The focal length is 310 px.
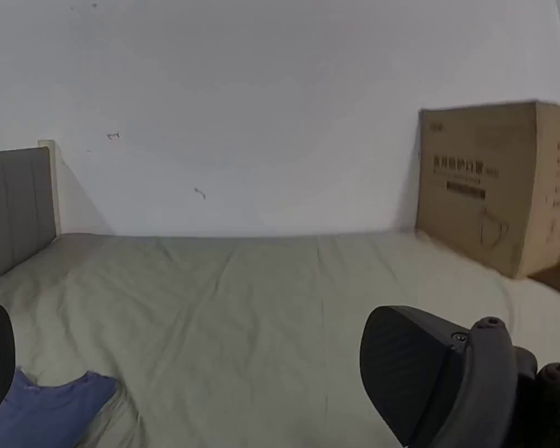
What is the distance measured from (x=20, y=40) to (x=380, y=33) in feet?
4.981

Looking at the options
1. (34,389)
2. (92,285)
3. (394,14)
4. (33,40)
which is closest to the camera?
(34,389)

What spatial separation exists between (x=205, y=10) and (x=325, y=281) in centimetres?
100.7

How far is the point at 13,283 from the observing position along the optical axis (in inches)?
23.94

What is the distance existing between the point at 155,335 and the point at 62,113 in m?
0.951

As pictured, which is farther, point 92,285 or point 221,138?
point 221,138

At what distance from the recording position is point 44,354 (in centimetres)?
42.2

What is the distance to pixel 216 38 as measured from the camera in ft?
3.234

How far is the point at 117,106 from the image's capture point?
983 millimetres

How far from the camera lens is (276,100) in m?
1.095

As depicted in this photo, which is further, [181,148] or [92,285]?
[181,148]

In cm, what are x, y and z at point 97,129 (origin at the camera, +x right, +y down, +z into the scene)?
(-67.5, -34.2, 98.9)

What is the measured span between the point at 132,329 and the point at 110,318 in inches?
2.46

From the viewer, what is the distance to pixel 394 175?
4.179 ft

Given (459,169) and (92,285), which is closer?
(92,285)

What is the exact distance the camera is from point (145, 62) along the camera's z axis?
3.144 feet

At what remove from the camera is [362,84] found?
1.141 meters

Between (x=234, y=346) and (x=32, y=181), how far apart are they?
84.8 centimetres

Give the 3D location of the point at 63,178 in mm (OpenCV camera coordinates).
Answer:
(-838, -151, 1010)

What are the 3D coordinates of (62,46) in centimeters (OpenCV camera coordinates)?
(-81.8, -67.4, 86.1)

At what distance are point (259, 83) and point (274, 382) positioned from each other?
96.4cm

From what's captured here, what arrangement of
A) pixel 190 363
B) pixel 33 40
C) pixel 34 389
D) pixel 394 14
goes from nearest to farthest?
pixel 34 389, pixel 190 363, pixel 33 40, pixel 394 14

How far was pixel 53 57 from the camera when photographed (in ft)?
2.837
